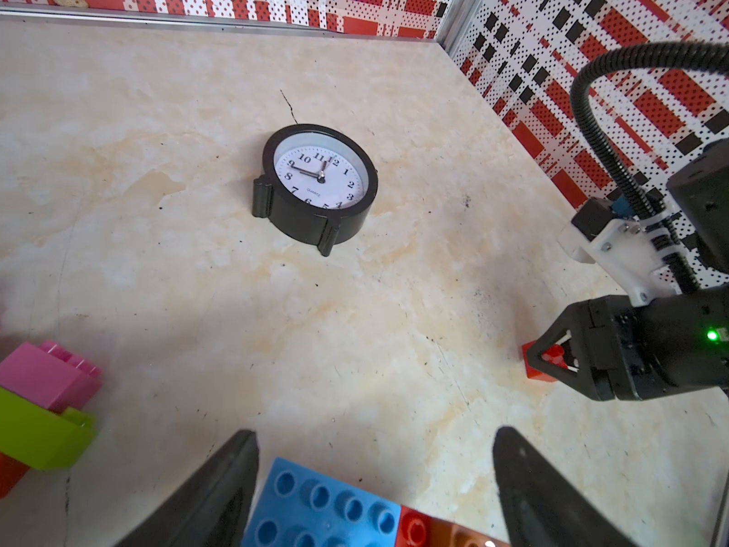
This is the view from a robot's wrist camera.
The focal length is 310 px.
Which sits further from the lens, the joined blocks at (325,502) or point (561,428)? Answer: Point (561,428)
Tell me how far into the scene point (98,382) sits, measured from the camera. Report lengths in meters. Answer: About 0.186 m
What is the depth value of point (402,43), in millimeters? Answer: About 521 mm
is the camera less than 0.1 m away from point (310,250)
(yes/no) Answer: No
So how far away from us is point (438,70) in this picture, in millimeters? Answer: About 522 mm
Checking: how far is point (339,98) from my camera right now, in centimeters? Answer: About 39.3 cm
